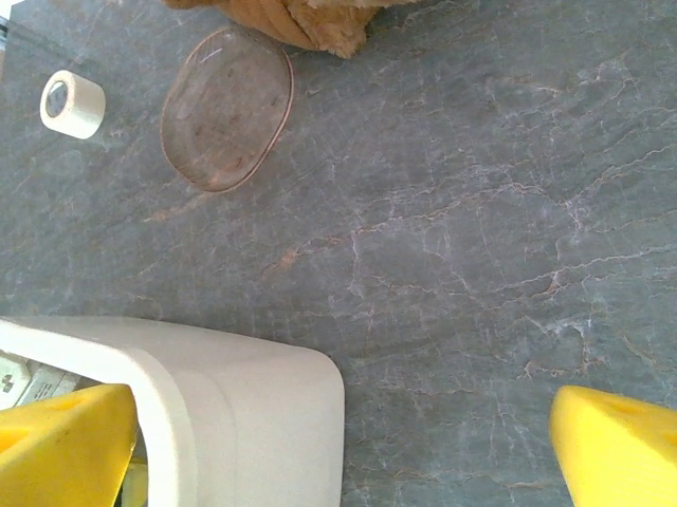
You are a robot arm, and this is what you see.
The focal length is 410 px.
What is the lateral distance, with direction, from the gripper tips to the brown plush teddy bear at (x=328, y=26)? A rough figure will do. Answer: 1cm to the left.
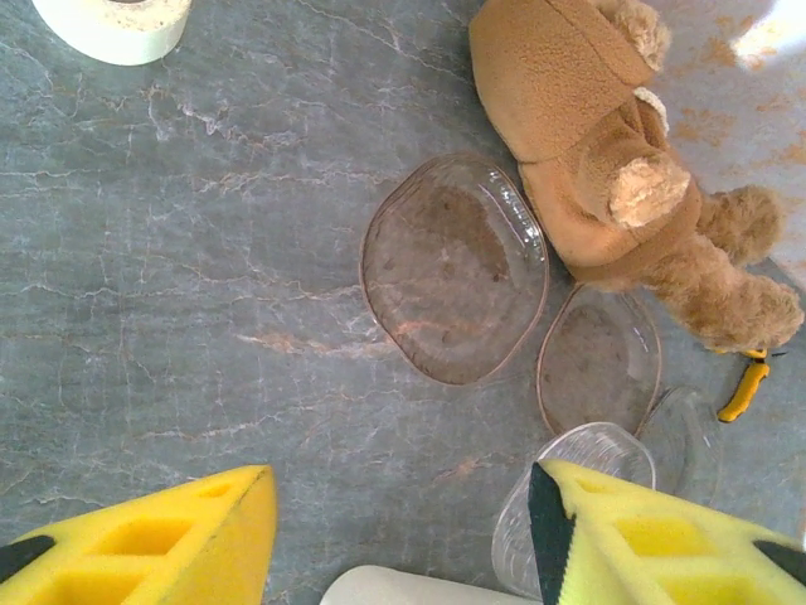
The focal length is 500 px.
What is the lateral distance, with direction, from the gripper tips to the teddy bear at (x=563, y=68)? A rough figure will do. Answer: 9cm to the right.
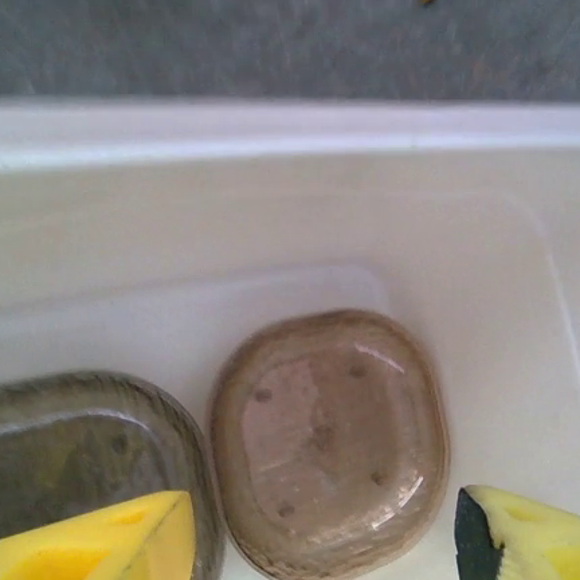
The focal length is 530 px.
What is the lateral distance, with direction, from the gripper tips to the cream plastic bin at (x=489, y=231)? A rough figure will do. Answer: 8cm to the right.
